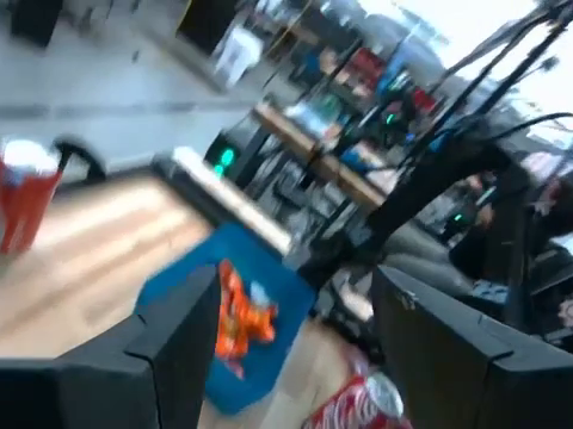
Q1. I'm trying to aim at the blue tray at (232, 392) — tell me the sideways and up/down shift. (Unit: meters) Reply in plain English.
A1. Needs 0.047 metres to the left and 0.270 metres down to point at the blue tray.

Q2. After a 0.5 metres push forward along its pointing axis, is the end effector still shy of the soda can at (22, 178)? (yes/no)
A2. no

Q3. The soda can at (22, 178) sits on which side of the fingers, left or right? Tell me briefly.
A3. Left for the soda can at (22, 178).

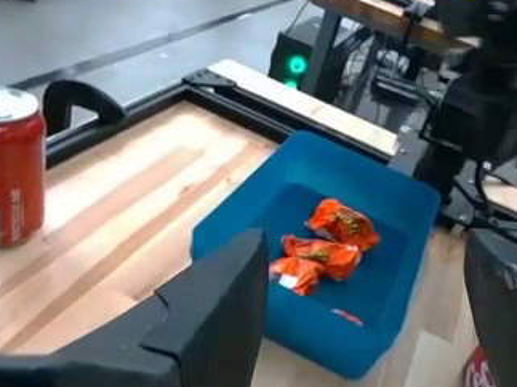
Q4. I'm trying to aim at the bright red-orange packet at (298, 272) — tell me the sideways and up/down shift. (Unit: meters) Reply in plain English.
A4. Needs 0.035 metres to the left and 0.197 metres down to point at the bright red-orange packet at (298, 272).

Q5. After a 0.7 metres push forward along its pointing axis, is the end effector still shy of the bright red-orange packet at (298, 272)? (yes/no)
A5. no

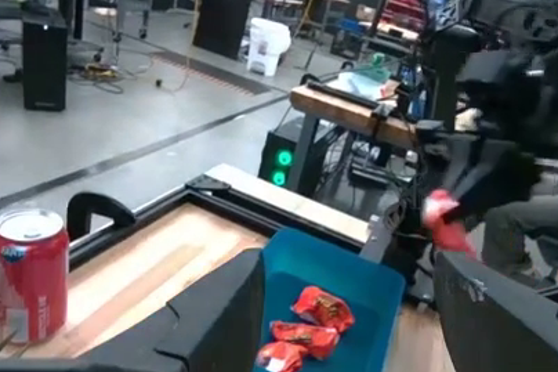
Q6. I'm trying to aim at the bright red-orange candy packet at (318, 338) — tell me the sideways and up/down shift. (Unit: meters) Reply in plain English.
A6. Needs 0.006 metres to the left and 0.275 metres down to point at the bright red-orange candy packet at (318, 338).

Q7. After a 0.81 metres push forward along its pointing axis, is the end effector still shy of the bright red-orange candy packet at (318, 338)? (yes/no)
A7. no

